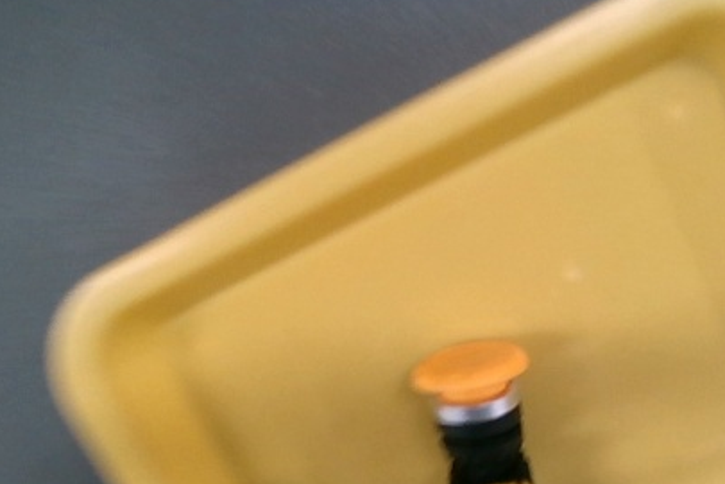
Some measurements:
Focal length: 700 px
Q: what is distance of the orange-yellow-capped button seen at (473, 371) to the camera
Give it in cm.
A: Approximately 22.4 cm.
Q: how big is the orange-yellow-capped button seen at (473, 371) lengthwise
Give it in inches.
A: Approximately 1.5 in.
